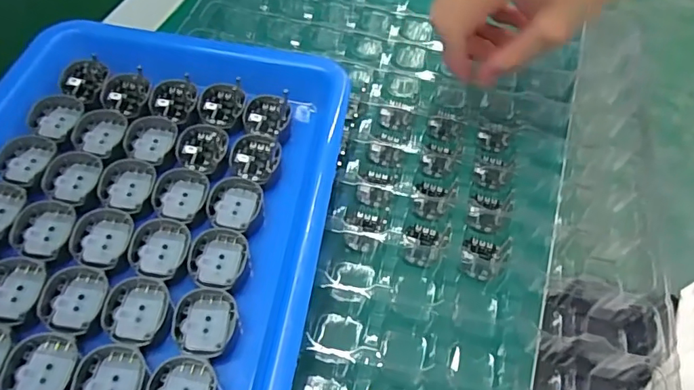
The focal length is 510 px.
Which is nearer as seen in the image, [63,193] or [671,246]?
[63,193]

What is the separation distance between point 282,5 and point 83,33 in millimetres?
147

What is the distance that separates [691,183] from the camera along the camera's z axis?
1.165m

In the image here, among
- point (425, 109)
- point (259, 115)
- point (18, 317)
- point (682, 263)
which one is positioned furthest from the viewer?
point (682, 263)

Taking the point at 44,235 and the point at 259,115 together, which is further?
the point at 259,115

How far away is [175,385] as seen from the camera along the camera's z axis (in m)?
0.198

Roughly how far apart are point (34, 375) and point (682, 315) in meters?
0.413

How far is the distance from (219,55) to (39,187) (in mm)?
115

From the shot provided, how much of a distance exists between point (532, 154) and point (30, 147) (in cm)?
27.9

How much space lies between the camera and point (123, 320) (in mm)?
211

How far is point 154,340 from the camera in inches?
8.13

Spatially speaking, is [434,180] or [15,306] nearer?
[15,306]

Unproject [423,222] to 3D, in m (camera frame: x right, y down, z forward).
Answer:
(0.043, 0.015, 0.288)

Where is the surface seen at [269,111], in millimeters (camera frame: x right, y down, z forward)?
(-43, -46, 283)

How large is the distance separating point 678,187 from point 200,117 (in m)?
1.219

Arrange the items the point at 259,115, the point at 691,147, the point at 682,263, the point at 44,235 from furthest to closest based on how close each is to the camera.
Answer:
the point at 691,147
the point at 682,263
the point at 259,115
the point at 44,235

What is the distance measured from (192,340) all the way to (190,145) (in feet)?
0.336

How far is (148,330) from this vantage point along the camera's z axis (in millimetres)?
209

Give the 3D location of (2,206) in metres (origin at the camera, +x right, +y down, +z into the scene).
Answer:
(-0.158, 0.005, 0.236)

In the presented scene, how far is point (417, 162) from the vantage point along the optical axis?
0.310 metres

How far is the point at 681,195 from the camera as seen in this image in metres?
1.161

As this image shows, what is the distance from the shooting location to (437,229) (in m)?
0.286

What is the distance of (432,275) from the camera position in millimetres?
269
